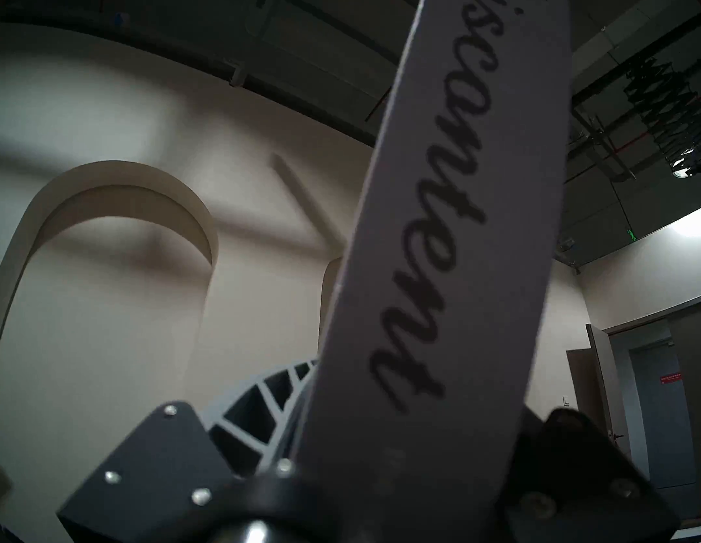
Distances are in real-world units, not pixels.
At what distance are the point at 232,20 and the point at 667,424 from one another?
754.9 cm

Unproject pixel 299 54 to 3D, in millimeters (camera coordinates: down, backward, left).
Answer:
(-2382, -3275, 583)

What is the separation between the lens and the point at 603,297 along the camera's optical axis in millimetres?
3249

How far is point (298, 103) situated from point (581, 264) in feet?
13.026

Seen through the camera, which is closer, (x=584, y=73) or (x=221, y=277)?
(x=221, y=277)

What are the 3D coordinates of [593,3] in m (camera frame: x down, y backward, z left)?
(-3.114, -2.663, -2.754)

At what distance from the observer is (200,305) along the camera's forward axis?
142.3 cm

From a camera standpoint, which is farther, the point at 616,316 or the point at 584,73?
the point at 584,73

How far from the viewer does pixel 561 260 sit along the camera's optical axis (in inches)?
140.38

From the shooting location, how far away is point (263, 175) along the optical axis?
5.430ft

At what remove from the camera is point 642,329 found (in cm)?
419.1

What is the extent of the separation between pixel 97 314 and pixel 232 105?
129.9cm

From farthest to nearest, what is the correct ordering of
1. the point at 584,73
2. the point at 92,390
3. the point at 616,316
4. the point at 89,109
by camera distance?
1. the point at 584,73
2. the point at 616,316
3. the point at 89,109
4. the point at 92,390

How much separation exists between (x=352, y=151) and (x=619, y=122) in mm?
2762

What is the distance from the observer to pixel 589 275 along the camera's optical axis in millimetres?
3472

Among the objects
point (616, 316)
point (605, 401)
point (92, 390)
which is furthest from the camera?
point (616, 316)

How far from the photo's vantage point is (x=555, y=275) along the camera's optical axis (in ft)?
10.961

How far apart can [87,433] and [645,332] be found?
6.413 metres

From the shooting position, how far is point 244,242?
4.751 feet

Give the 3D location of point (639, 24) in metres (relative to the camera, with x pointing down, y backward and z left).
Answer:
(-2.895, -2.529, -3.308)

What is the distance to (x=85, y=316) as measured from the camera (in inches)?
46.12

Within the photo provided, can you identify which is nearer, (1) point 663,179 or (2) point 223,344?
(2) point 223,344

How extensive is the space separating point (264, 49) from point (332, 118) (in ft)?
6.282
